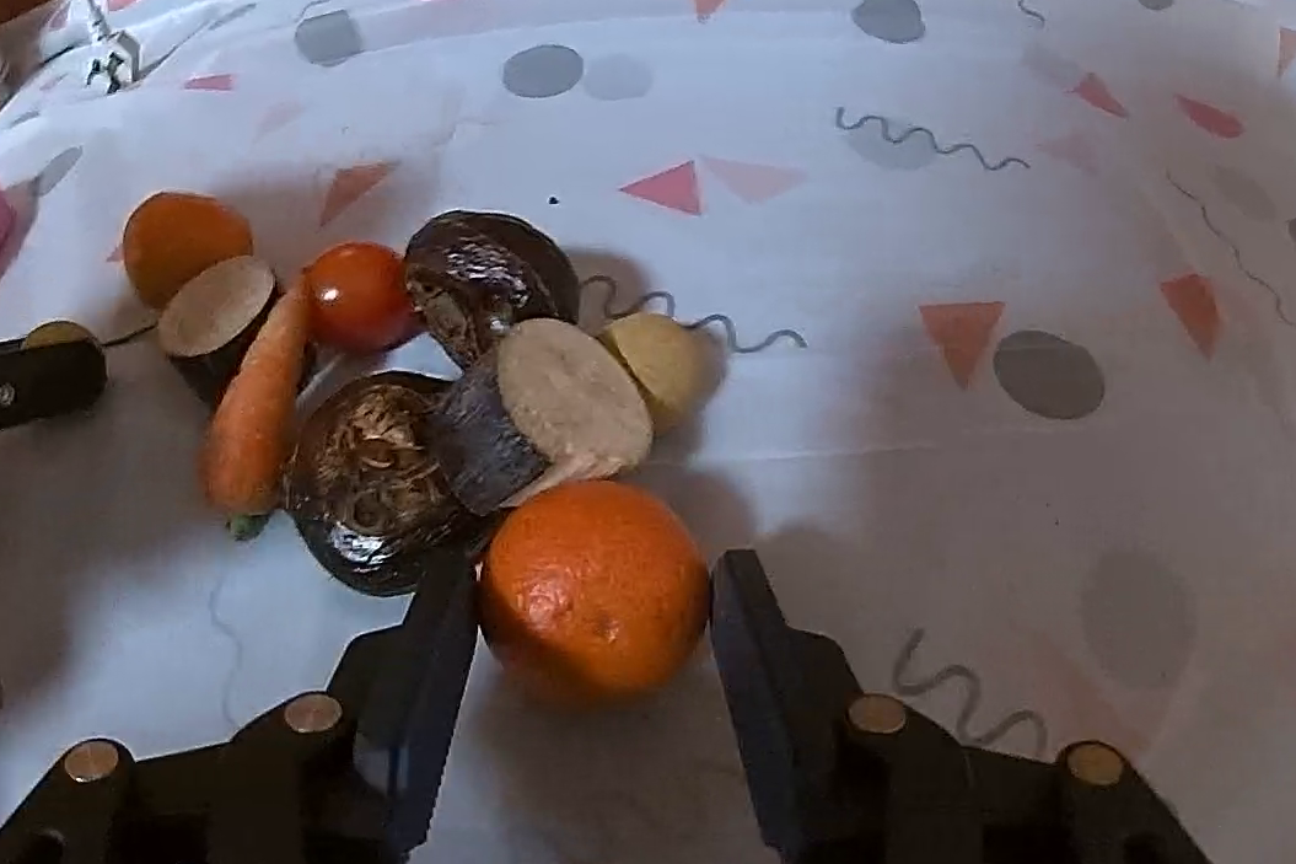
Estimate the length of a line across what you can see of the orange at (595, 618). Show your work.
Real size ~ 3.5 cm
Opposite edges: (579, 482), (606, 701)
Size in the image = sqrt((606 - 579)**2 + (701 - 482)**2) = 221 px
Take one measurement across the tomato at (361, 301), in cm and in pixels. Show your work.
Real size ~ 2.7 cm
Opposite edges: (353, 242), (368, 352)
Size in the image = sqrt((368 - 353)**2 + (352 - 242)**2) = 111 px
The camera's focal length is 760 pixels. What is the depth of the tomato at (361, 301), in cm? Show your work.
Depth = focal length * real size / size in the image = 760 * 2.7 / 111 = 18.5 cm
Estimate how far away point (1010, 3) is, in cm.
25.1
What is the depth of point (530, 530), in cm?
11.4
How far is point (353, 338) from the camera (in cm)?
17.8
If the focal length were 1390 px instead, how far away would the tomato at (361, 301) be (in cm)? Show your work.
Depth = focal length * real size / size in the image = 1390 * 2.7 / 111 = 33.8 cm
